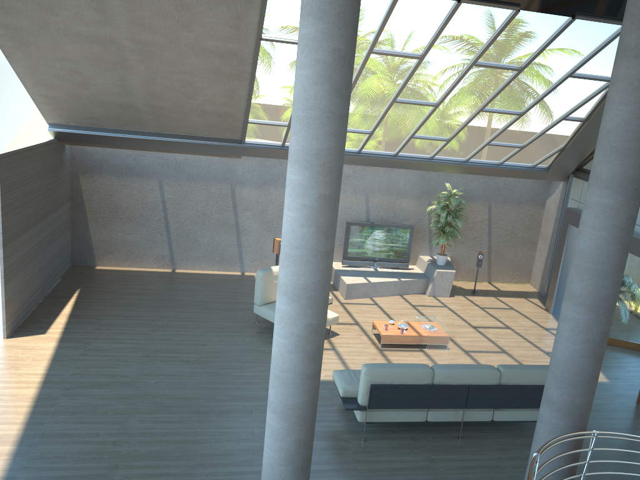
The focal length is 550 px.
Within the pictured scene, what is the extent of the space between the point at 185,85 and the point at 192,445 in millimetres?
5373

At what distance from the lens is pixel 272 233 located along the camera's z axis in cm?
1244

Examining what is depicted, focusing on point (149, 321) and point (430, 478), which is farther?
point (149, 321)

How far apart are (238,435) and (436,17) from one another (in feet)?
18.6

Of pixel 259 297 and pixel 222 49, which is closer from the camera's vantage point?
pixel 222 49

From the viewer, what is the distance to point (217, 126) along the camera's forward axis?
10093 millimetres

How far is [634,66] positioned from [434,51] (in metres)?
4.08

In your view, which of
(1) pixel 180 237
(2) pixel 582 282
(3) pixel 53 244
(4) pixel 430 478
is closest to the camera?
(2) pixel 582 282

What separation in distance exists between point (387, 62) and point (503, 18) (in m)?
1.67

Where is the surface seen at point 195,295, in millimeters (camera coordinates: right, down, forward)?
(-2437, 1093, 10832)

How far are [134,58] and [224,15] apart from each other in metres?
1.76

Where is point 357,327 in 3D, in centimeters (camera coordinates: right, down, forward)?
(68, 159, 1010)

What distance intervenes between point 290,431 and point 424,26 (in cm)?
538

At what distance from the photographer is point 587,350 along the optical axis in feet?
14.3

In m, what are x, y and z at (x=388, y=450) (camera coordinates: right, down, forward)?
(0.81, 2.48, 6.53)

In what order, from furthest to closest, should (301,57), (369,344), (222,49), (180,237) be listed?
1. (180,237)
2. (369,344)
3. (222,49)
4. (301,57)

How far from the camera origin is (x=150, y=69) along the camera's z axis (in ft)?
27.0

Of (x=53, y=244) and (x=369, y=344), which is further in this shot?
(x=53, y=244)

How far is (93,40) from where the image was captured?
7532mm

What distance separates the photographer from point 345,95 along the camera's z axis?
358cm

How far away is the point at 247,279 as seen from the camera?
1214cm

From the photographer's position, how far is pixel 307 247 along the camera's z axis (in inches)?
147

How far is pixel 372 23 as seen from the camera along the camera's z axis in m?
7.07
